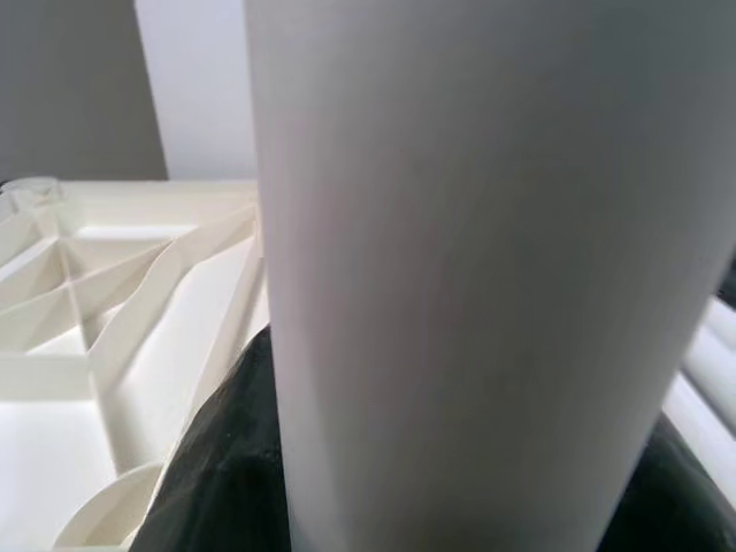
1. If I'm looking through this camera, how far away is point x=551, y=355?
5.1 cm
2. Work out how far point x=583, y=89 is from the camera's viewpoint.
4.0 cm
3. point x=566, y=326 further than 12 cm from cam
no
